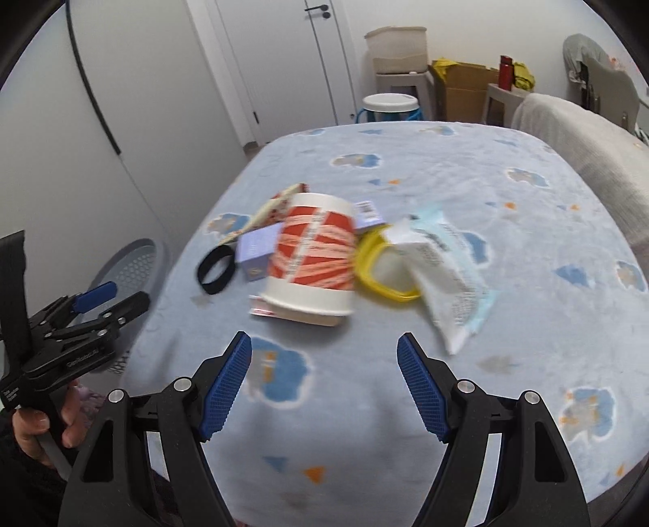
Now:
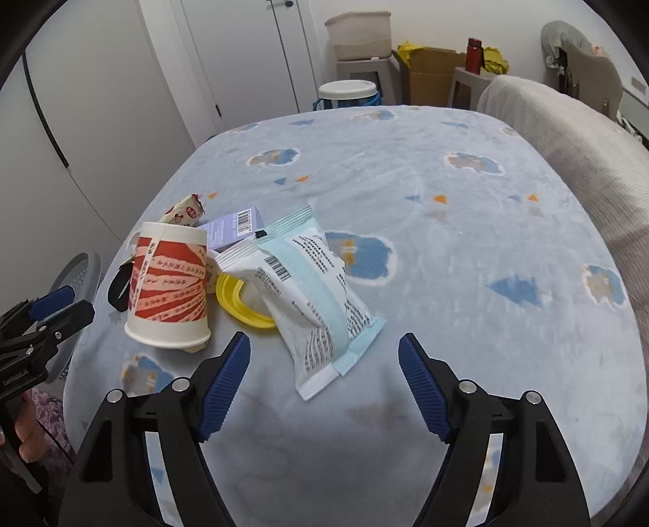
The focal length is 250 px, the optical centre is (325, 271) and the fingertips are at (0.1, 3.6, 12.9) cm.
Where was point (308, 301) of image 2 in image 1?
[460, 270]
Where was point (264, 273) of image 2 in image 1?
[429, 245]
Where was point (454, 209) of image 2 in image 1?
[521, 214]
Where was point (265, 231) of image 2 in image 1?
[414, 215]
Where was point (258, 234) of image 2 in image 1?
[410, 217]
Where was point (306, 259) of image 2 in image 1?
[451, 239]
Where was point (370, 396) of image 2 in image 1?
[495, 350]
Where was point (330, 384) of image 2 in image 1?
[466, 342]
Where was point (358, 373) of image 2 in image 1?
[484, 333]
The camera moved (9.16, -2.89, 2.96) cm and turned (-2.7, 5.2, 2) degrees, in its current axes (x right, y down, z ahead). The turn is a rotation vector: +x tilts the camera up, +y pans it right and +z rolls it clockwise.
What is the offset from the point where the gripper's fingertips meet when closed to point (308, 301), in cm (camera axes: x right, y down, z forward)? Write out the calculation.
Same point in image 1: (460, 270)
Lens distortion: too large to triangulate
Depth by eye ≈ 13.8 cm
Right of the camera = (x - centre x) · depth / focal length = (308 - 325) · 13.8 / 250 = -0.9 cm
Down from the camera = (y - centre y) · depth / focal length = (301 - 271) · 13.8 / 250 = 1.7 cm
From the fingertips = (right, down, depth) - fingertips = (-0.9, 1.7, 13.8) - (0.1, 3.6, 12.9) = (-1.0, -1.9, 0.9) cm
Would closing now pinch that exact spot? maybe
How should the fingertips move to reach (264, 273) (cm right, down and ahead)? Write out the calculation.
Same point in image 1: (429, 245)
Lens distortion: small
With the camera's turn undone = (429, 245) rotated by (2.7, -5.2, -2) degrees = (403, 231)
Disparity in x = 403 - 264 = 139 px
Pixels from centre = 403 - 325 = 78 px
Depth = (focal length · move right - pixels from centre · move ahead) / disparity = (250 · 9.16 - 78 · 2.96) / 139 = (2290 - 230.88) / 139 = 2059.12 / 139 = 14.8 cm
Right of the camera = (x - centre x) · depth / focal length = (264 - 325) · 14.8 / 250 = -3.6 cm
Down from the camera = (y - centre y) · depth / focal length = (273 - 271) · 14.8 / 250 = 0.1 cm
From the fingertips = (right, down, depth) - fingertips = (-3.6, 0.1, 14.8) - (0.1, 3.6, 12.9) = (-3.7, -3.5, 1.9) cm
Would closing now pinch that exact spot? no
